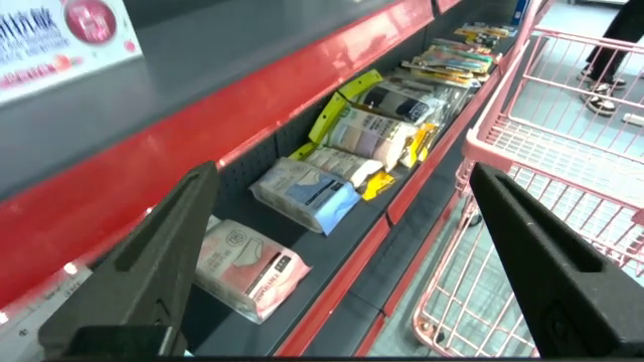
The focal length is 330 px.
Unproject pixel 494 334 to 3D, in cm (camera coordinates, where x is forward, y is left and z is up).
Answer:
(99.1, -52.0, -43.7)

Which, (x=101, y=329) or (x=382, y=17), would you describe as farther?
(x=382, y=17)

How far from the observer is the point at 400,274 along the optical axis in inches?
40.48

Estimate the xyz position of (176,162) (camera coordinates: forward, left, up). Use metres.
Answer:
(0.181, 0.080, 0.015)

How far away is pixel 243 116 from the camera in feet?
0.689

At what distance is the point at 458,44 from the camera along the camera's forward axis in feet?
4.126

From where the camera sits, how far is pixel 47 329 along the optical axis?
6.5 cm

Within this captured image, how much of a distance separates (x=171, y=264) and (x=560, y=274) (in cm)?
10.1

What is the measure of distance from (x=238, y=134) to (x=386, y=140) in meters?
0.579

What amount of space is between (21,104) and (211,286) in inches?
16.50

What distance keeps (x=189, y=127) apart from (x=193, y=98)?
1.7 cm

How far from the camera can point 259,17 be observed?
0.286 meters

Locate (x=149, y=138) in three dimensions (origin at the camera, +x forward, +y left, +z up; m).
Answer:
(0.170, 0.089, 0.026)

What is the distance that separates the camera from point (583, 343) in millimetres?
75

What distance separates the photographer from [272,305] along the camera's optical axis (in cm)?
51.8

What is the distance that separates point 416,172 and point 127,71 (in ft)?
2.164

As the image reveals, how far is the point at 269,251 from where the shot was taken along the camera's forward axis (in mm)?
563

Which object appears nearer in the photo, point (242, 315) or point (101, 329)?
point (101, 329)

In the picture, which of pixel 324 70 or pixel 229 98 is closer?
pixel 229 98

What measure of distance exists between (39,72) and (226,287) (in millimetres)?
404

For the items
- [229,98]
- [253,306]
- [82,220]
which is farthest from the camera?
[253,306]

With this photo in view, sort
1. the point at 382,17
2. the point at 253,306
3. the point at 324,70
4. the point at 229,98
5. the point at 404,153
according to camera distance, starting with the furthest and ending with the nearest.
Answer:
1. the point at 404,153
2. the point at 253,306
3. the point at 382,17
4. the point at 324,70
5. the point at 229,98

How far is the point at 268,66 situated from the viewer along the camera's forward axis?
21.9 centimetres
